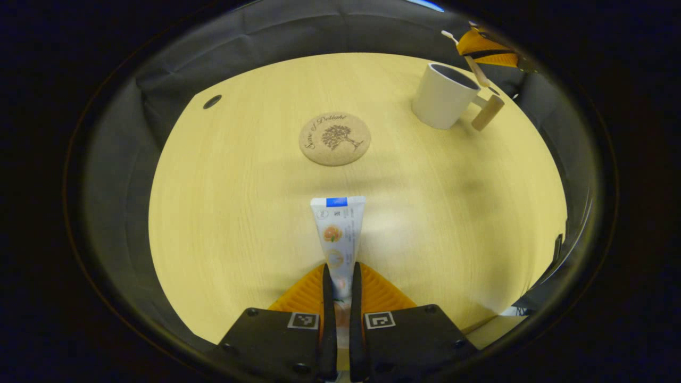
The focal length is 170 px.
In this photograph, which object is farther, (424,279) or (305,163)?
(305,163)

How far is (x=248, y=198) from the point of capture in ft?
0.557

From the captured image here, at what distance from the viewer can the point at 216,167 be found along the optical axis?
188mm

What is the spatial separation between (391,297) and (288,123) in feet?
0.806

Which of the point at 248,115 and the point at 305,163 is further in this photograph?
the point at 248,115

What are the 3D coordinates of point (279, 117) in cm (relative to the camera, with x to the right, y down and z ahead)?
(-9.2, -12.9, 21.5)

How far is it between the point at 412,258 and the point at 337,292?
0.272ft

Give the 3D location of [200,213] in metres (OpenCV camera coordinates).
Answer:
(-0.184, 0.030, 0.164)

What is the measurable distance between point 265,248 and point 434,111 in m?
0.276

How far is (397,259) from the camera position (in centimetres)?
14.4

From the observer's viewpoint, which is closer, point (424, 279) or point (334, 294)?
point (334, 294)

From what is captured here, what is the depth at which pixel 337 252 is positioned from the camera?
109mm

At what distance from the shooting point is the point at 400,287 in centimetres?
13.3

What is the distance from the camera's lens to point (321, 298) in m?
0.085

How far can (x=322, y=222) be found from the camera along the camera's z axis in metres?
0.111

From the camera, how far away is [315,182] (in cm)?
17.5

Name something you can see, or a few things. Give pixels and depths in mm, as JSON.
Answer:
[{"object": "pale yellow wood-grain desktop", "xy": [239, 212], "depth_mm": 164}, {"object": "round cork coaster", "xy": [333, 139], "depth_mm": 189}, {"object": "white cup", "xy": [445, 97], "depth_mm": 144}]

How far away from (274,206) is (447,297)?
22.2cm
